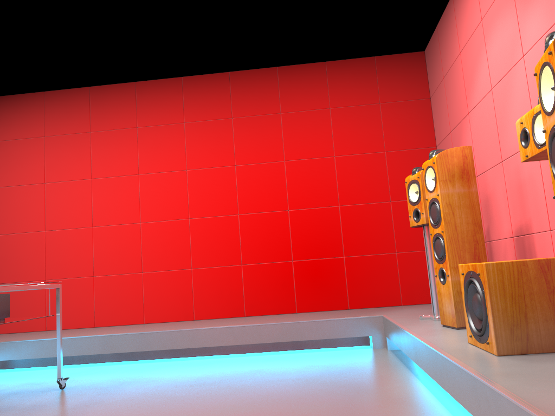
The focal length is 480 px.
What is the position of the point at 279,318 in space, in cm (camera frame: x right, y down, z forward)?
(2, 96, 418)

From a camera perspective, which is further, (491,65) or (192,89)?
(192,89)

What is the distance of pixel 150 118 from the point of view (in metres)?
4.99

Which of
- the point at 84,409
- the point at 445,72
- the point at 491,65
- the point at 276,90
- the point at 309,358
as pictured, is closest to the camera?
the point at 84,409

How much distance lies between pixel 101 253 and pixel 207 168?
138cm

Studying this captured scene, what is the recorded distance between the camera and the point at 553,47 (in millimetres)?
1388

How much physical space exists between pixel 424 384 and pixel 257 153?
2.93 meters

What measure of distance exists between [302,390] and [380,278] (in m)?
2.19

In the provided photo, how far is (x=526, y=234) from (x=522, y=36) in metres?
1.16

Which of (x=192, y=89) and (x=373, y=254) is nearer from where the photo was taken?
(x=373, y=254)

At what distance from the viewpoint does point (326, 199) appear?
4.73m

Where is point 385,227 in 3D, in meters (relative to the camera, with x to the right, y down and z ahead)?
(1.05, 0.19, 4.65)

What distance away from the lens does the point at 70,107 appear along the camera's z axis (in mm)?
5076

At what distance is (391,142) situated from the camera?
15.6ft

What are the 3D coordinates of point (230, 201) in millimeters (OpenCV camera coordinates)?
(-469, -68, 4805)

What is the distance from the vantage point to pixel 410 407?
2.13m

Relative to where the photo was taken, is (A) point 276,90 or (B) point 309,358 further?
(A) point 276,90

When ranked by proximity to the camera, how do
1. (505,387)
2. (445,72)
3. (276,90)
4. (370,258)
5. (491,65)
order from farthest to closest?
(276,90)
(370,258)
(445,72)
(491,65)
(505,387)

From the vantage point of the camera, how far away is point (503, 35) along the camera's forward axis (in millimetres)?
2981

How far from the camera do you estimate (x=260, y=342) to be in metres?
3.82

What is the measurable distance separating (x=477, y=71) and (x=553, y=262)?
6.59ft

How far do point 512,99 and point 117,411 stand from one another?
2.86 m

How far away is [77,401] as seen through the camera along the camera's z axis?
8.97 ft
